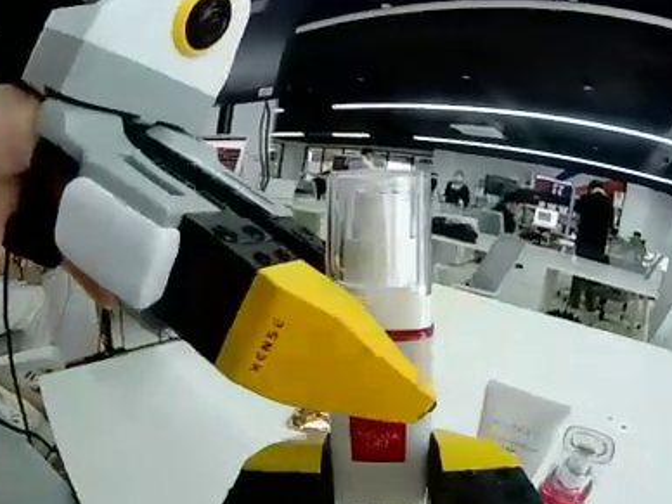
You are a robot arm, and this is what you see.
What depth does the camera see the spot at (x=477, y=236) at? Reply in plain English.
The depth is 259.4 centimeters.
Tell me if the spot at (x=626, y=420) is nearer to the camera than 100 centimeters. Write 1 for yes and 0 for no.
1
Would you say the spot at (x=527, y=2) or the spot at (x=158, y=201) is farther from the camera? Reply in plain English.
The spot at (x=527, y=2) is the farther one.
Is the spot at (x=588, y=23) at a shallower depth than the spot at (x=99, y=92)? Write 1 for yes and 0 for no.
0
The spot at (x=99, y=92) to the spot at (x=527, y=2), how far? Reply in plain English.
approx 306.6 centimeters
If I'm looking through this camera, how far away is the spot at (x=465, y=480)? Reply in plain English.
Its depth is about 7.1 centimeters.
